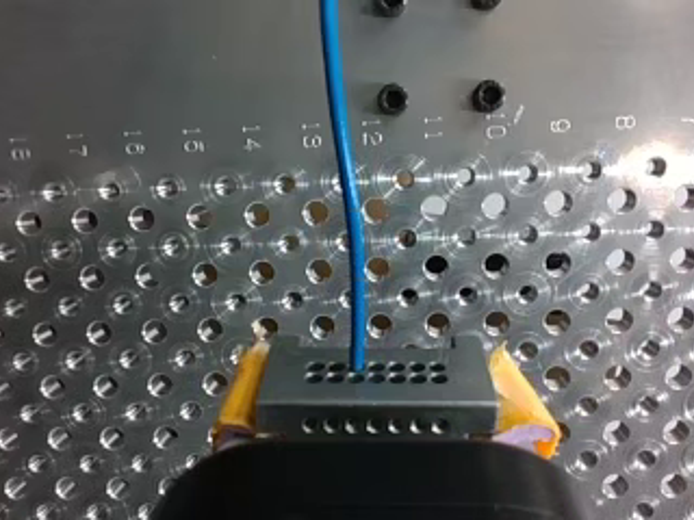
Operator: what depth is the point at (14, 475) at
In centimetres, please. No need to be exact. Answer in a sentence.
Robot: The distance from the camera to the point at (14, 475) is 25 centimetres.
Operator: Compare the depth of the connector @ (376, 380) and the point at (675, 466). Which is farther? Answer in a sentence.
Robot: From the camera's viewpoint, the farther of the connector @ (376, 380) and the point at (675, 466) is the point at (675, 466).
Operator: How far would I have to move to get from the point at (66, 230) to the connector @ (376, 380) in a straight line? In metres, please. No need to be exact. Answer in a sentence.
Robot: From the point at (66, 230) to the connector @ (376, 380) it is 0.16 metres.
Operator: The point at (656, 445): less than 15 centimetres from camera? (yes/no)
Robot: no
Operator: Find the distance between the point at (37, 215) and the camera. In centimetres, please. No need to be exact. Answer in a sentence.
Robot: Relative to the camera, the point at (37, 215) sits at a depth of 23 centimetres.
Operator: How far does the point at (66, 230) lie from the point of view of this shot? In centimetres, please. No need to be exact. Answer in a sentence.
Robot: The distance from the camera to the point at (66, 230) is 23 centimetres.
